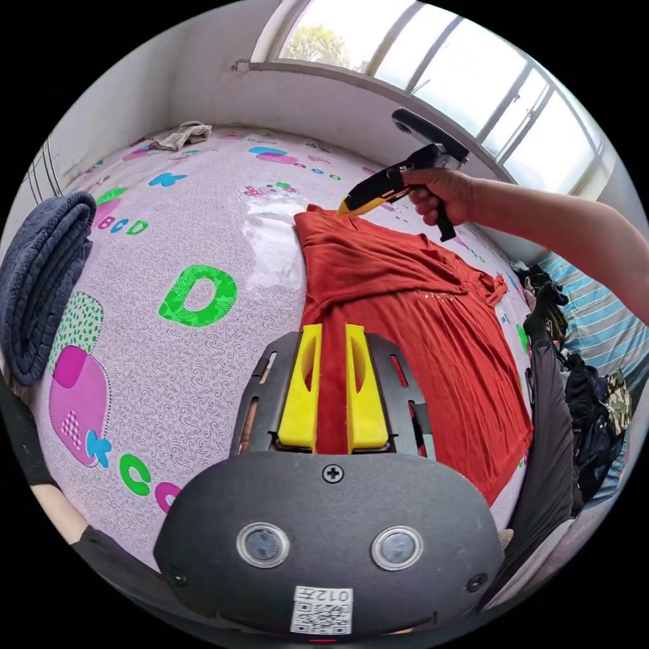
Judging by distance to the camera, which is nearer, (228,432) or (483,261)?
(228,432)

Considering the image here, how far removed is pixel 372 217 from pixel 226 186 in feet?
1.030

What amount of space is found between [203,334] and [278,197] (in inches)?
11.55

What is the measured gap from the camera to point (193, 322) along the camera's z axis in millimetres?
157

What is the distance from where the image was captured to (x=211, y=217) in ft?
0.743

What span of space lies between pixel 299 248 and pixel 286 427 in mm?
237

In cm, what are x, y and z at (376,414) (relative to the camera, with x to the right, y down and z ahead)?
(2.0, 3.3, 7.0)

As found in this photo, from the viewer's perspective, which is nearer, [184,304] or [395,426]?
[395,426]

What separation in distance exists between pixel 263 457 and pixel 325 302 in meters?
0.176

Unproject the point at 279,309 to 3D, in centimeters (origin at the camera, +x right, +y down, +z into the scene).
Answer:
(-5.0, -2.2, 19.4)

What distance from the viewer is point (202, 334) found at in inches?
6.10

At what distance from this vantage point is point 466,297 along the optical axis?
0.353 meters

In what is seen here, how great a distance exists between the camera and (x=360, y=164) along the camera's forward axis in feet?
2.036

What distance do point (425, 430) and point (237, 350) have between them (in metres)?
0.155

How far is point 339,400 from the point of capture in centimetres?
16.9

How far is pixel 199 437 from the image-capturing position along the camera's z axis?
0.382 feet

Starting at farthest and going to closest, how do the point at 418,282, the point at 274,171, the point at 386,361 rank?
the point at 274,171, the point at 418,282, the point at 386,361

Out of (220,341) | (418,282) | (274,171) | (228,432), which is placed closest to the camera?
(228,432)

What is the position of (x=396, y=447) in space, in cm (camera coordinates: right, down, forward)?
(2.5, 4.1, 5.7)

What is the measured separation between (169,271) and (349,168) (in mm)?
682

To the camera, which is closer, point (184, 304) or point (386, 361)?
point (386, 361)

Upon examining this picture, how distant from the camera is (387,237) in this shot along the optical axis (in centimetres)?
34.2

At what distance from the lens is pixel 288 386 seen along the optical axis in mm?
81
